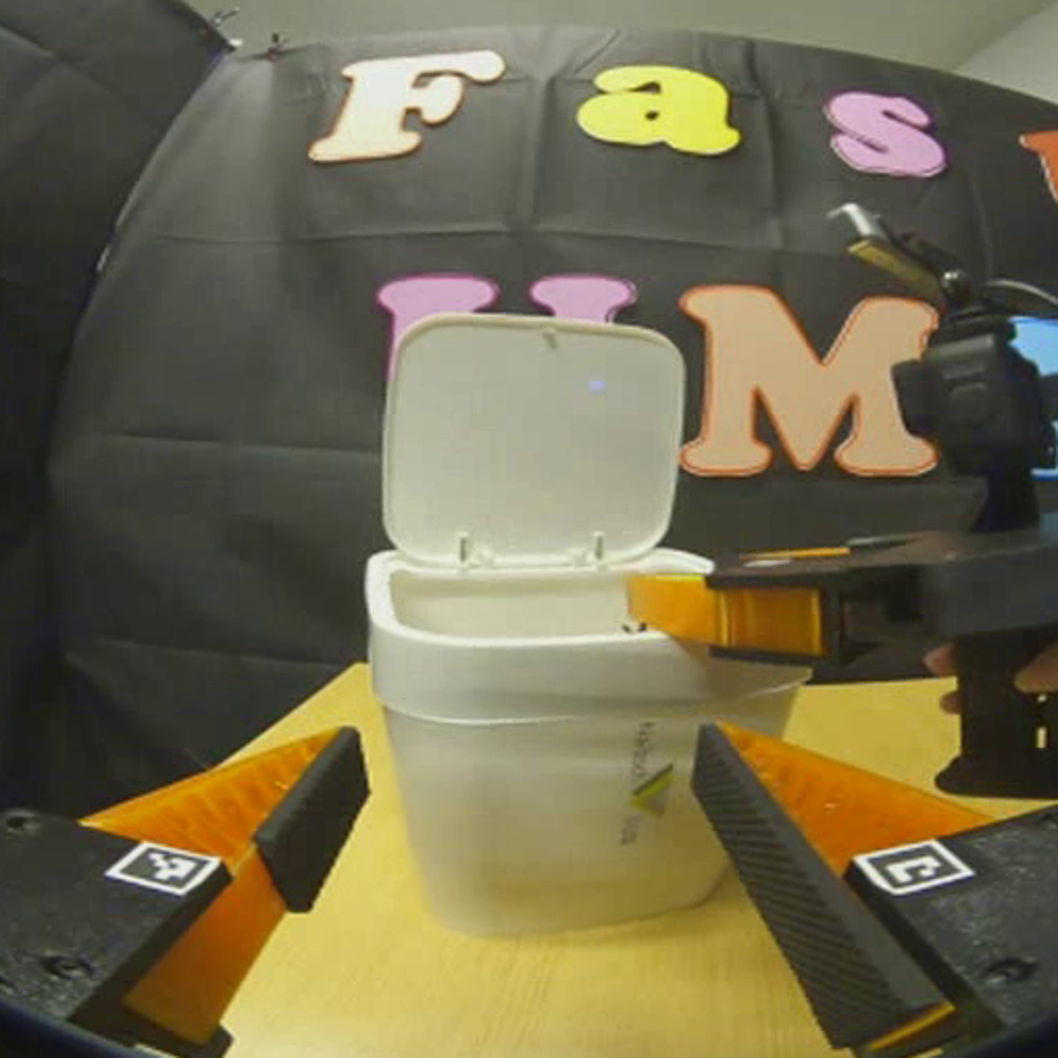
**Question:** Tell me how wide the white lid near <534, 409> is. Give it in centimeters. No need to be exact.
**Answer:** 20

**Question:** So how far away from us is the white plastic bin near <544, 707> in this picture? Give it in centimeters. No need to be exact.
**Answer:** 24

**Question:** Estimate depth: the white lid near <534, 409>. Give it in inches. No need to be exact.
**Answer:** 16

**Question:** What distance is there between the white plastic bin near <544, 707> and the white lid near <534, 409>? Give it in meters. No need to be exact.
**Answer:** 0.23

